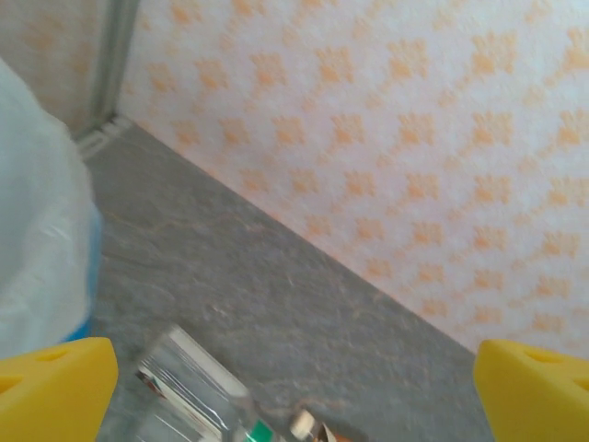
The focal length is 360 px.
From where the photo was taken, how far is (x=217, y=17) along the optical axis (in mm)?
490

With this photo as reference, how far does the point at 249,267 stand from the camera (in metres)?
0.585

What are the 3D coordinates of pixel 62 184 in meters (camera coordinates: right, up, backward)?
(-0.130, 0.021, -0.204)

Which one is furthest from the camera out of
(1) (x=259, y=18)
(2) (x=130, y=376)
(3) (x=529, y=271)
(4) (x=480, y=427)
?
(4) (x=480, y=427)

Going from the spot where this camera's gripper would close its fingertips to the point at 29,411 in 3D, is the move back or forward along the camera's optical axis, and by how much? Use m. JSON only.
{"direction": "back", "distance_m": 0.031}

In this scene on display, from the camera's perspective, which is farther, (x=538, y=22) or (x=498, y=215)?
(x=498, y=215)

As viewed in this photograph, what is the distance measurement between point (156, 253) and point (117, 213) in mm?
83

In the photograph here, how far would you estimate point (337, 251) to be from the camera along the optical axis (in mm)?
690

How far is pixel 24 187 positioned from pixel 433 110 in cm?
45.5

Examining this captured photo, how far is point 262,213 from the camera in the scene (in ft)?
2.186

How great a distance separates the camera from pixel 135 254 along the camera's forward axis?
50.1cm

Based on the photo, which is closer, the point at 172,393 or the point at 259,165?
the point at 172,393

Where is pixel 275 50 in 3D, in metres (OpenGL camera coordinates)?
(-0.020, 0.235, -0.493)

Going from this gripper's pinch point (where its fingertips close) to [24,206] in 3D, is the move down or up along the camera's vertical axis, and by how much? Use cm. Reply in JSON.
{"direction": "up", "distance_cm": 4.5}

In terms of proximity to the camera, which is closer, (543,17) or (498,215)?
(543,17)

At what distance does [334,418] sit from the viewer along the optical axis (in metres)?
0.514

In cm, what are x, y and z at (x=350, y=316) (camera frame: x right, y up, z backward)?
(10.5, -16.5, -63.4)

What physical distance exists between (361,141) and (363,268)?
0.266m

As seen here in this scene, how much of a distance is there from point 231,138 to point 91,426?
0.559m

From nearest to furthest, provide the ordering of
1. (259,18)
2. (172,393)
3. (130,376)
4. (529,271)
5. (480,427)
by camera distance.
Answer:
(172,393)
(130,376)
(259,18)
(529,271)
(480,427)

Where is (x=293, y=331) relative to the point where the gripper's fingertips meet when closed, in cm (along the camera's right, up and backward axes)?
(0.4, -13.5, -46.5)

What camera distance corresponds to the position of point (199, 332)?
1.593 feet

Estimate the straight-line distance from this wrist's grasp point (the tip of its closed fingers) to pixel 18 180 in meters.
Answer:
0.236

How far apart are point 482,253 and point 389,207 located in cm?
17.2

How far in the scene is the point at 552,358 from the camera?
3.16 inches

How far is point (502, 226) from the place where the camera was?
55.0 centimetres

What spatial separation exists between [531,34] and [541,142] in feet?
0.443
